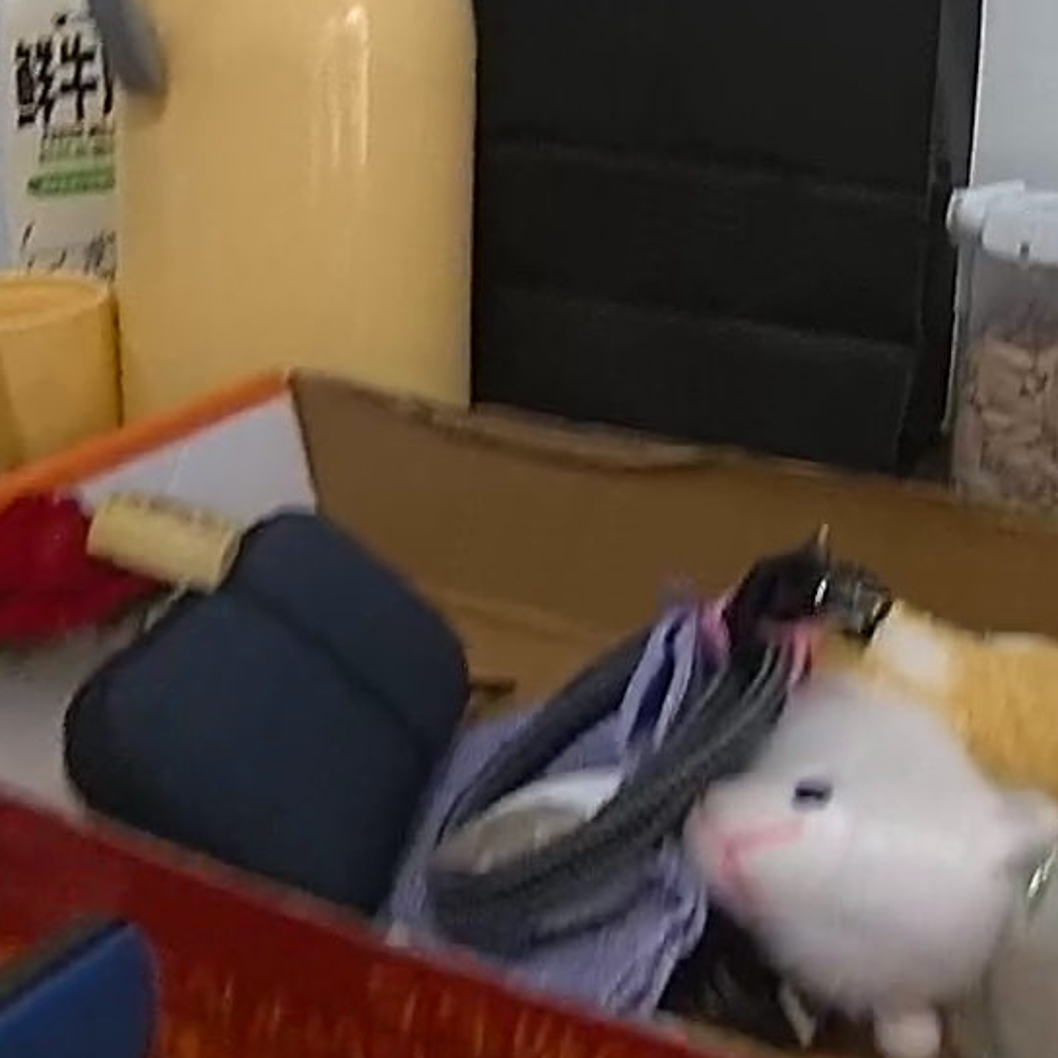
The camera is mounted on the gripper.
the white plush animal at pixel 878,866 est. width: 5 cm.
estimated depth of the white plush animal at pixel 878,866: 24 cm.
